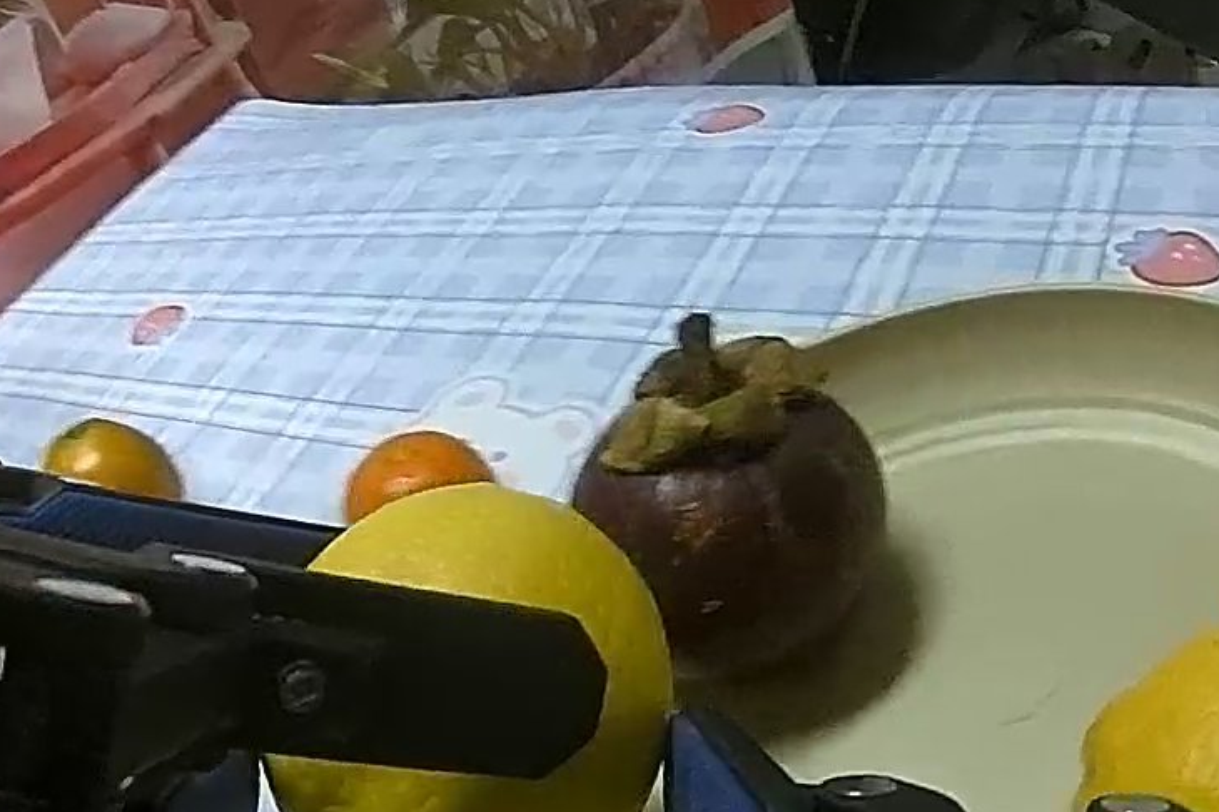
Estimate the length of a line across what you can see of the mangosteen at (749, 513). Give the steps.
Physical size ≈ 5.7 cm
Edge pixels: (649, 366), (831, 634)
Size in the image = sqrt((831 - 649)^2 + (634 - 366)^2) = 324 px
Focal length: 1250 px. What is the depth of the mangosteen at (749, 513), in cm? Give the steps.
Depth = focal length * physical size / size in the image = 1250 * 5.7 / 324 = 22.0 cm
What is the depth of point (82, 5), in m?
0.852
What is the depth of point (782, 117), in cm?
39.9
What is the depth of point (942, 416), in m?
0.247
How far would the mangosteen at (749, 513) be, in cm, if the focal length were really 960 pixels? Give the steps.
Depth = focal length * physical size / size in the image = 960 * 5.7 / 324 = 16.9 cm
